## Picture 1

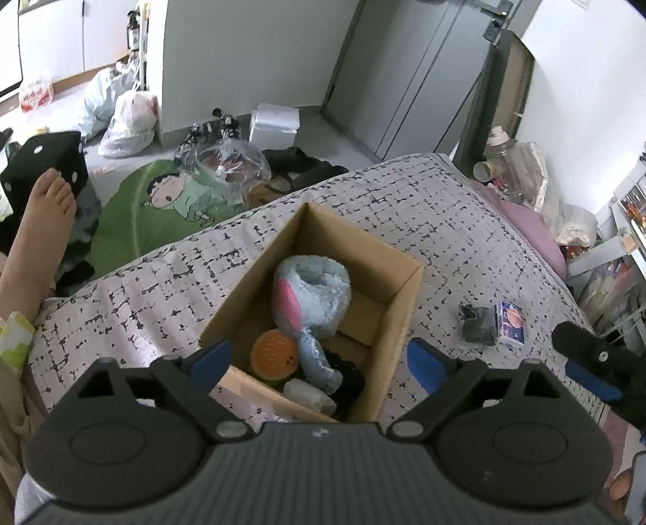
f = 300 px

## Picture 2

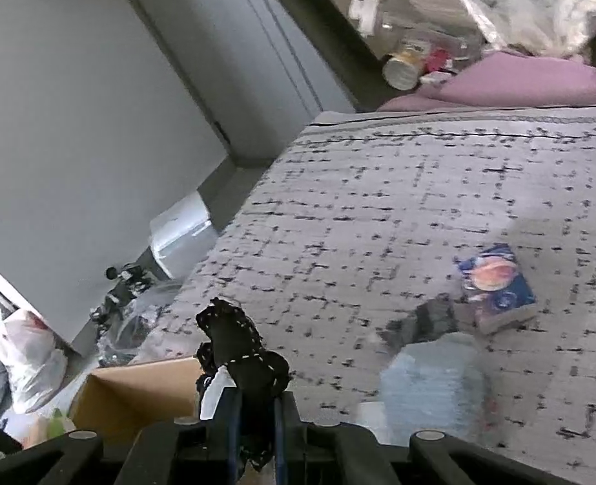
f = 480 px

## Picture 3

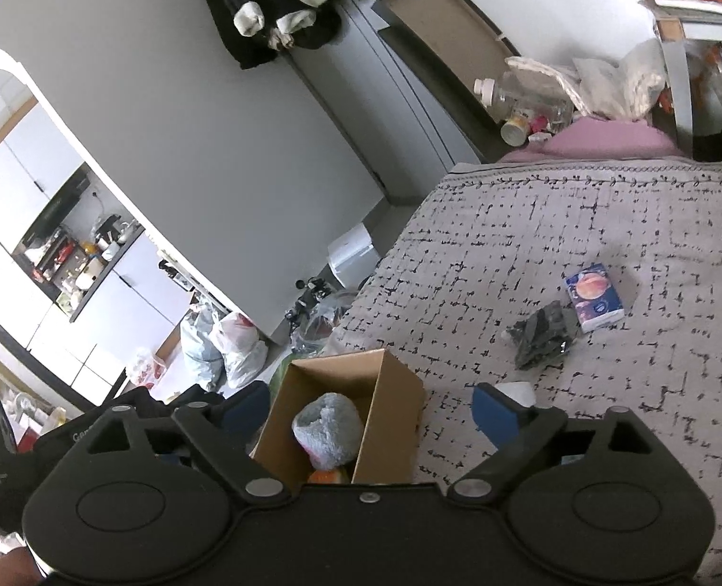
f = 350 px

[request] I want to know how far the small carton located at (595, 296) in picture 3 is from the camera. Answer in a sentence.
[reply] From the lens, the small carton located at (595, 296) in picture 3 is about 310 millimetres away.
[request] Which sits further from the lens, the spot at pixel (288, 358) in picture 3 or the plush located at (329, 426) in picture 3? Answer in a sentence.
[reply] Between the plush located at (329, 426) in picture 3 and the spot at pixel (288, 358) in picture 3, the one lying at greater depth is the spot at pixel (288, 358) in picture 3.
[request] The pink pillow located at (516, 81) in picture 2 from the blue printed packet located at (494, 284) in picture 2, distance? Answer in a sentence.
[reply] Measured point to point, the pink pillow located at (516, 81) in picture 2 and the blue printed packet located at (494, 284) in picture 2 are 357 millimetres apart.
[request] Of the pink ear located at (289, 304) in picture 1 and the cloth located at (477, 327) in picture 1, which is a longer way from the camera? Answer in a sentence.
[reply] Between the cloth located at (477, 327) in picture 1 and the pink ear located at (289, 304) in picture 1, the one that lies farther from the camera is the cloth.
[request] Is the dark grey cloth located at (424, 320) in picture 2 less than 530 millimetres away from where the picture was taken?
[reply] Yes.
